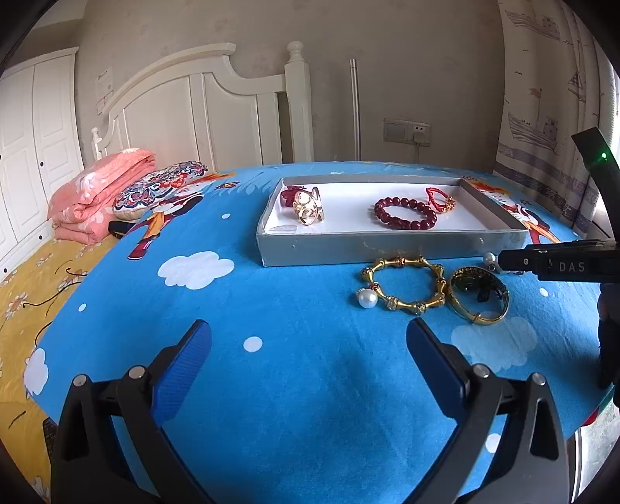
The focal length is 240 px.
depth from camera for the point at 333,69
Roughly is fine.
665 mm
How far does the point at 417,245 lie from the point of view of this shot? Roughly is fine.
195 mm
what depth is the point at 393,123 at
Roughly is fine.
727 mm
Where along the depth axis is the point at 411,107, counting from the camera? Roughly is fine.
674 mm
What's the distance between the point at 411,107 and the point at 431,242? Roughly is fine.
748 mm
